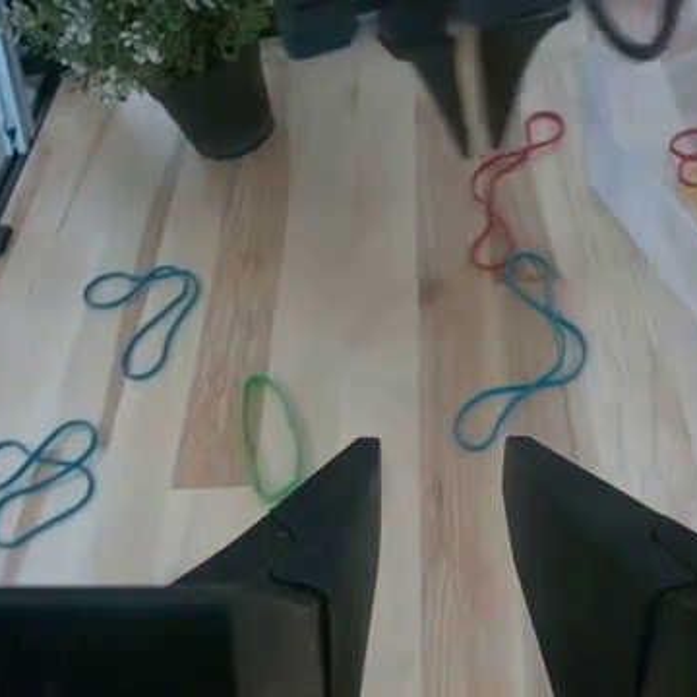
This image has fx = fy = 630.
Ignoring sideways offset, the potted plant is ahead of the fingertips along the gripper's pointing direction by 0.295 m.
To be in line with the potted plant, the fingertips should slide 0.130 m left.
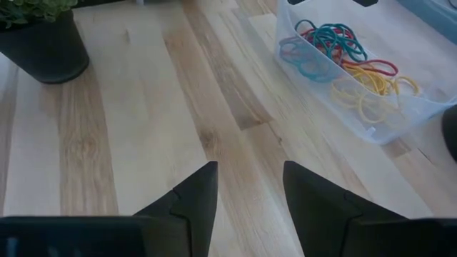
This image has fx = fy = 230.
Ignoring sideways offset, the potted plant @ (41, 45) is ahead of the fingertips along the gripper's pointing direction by 0.140 m.
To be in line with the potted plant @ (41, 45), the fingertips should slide 0.192 m left.
